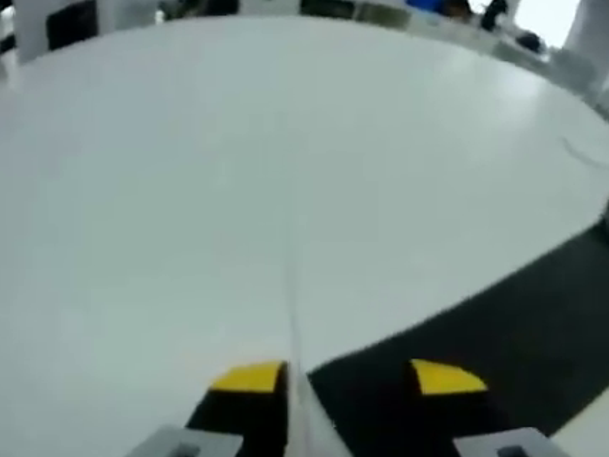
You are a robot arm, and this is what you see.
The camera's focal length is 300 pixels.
camera-nearest of the smooth white table at pixel 232,188 and the dark sleeve at pixel 505,331: The dark sleeve.
est. distance the dark sleeve at pixel 505,331 to the smooth white table at pixel 232,188: 19 cm.
the spot at pixel 389,224 depth from viewpoint: 18 cm.
